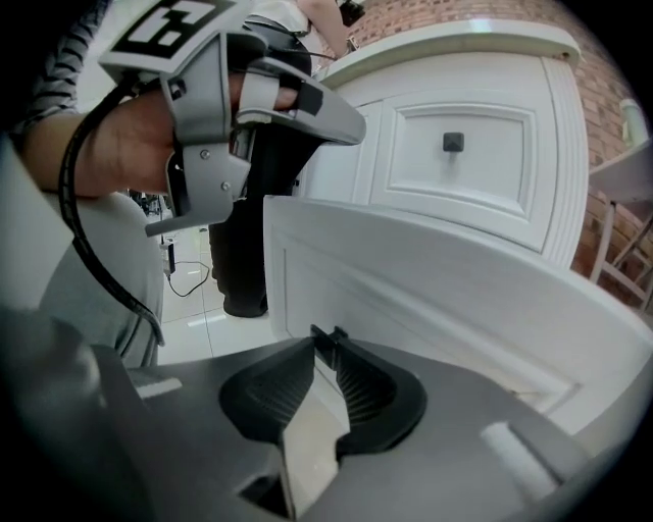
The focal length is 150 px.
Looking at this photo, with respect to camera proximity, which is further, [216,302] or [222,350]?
[216,302]

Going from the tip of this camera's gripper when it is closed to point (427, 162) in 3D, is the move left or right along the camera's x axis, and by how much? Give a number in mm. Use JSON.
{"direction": "right", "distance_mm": 167}

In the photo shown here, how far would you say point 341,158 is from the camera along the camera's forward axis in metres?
0.325

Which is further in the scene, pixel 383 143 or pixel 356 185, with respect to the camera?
pixel 356 185

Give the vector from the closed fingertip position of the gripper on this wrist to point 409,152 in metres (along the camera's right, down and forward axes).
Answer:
(0.148, -0.241, 0.108)

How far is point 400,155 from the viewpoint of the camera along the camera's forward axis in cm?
22.7

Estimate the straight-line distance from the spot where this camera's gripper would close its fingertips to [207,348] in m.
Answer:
0.527

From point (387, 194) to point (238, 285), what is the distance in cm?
46.3

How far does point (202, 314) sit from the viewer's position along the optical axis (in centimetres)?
49.1

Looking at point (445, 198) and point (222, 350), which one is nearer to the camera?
point (445, 198)

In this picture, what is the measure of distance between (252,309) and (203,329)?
0.673 ft

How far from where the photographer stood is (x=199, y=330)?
429mm

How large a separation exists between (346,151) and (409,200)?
0.633 feet

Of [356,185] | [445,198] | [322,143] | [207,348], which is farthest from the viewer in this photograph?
[207,348]

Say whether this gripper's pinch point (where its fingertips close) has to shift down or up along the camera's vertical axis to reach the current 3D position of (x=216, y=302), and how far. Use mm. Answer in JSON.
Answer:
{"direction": "down", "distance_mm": 121}

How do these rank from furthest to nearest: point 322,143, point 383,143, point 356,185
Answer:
point 356,185
point 383,143
point 322,143

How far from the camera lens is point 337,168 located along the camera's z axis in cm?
34.0

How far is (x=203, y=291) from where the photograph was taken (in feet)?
1.994

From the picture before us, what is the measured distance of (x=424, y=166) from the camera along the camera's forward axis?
0.204 meters

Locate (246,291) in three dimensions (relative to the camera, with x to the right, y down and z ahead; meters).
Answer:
(-0.254, 0.093, 0.443)

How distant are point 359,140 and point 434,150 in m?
0.171

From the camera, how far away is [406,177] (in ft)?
0.758

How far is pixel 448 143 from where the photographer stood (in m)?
0.155

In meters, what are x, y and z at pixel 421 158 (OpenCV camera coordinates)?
(0.155, -0.170, 0.204)

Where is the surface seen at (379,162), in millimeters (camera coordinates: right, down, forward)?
(98, -190, 258)

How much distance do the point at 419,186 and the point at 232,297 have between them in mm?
575
